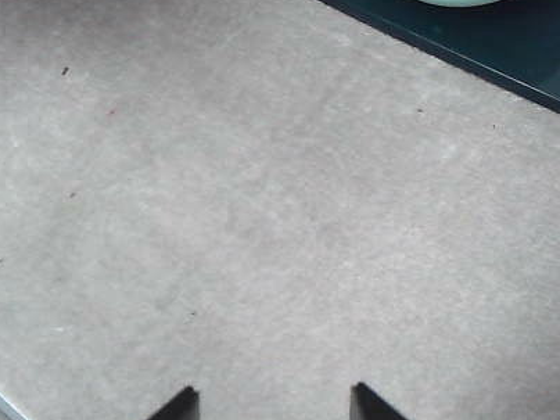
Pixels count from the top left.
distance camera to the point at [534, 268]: 0.264 m
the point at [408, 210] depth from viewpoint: 0.285 m
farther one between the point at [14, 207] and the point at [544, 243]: the point at [14, 207]
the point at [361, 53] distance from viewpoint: 0.320 m
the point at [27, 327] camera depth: 0.305 m
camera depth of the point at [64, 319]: 0.302 m
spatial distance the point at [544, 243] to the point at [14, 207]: 0.262 m
